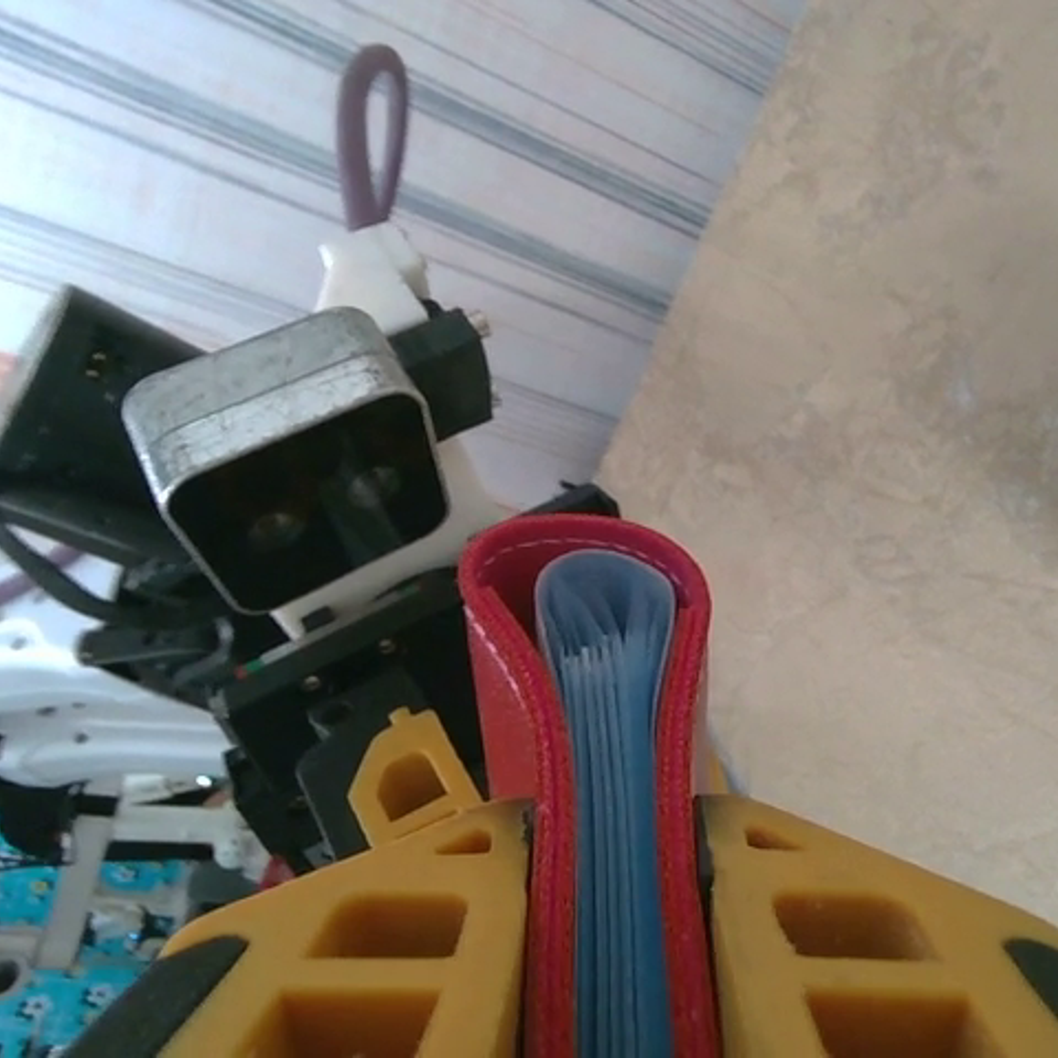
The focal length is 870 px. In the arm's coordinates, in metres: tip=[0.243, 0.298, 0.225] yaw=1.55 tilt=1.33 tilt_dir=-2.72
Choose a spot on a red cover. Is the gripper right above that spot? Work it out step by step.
Red cover: at (521, 710)
Where the gripper would land: right of the picture
Error right in the picture ≈ 0.007 m (measured parallel to the ground, though from here the point appears left of the landing spot)
Error up in the picture ≈ 0.009 m
Picture right, in the arm's axes = (cos(yaw), sin(yaw)) = (cos(1.55), sin(1.55)) = (0.021, 1.000)
Picture up, in the arm's axes = (-sin(yaw), cos(yaw)) = (-1.000, 0.021)
Move = error right * picture right + error up * picture up = 0.007 * (0.021, 1.000) + 0.009 * (-1.000, 0.021) = (-0.009, 0.007) m
New position = tip + move = (0.243, 0.298) + (-0.009, 0.007) = (0.234, 0.305) m
Distance to move = sqrt((-0.009)^2 + 0.007^2) = 0.011 m
Lined up (within 0.02 m)? 0.011 < 0.02, so yes
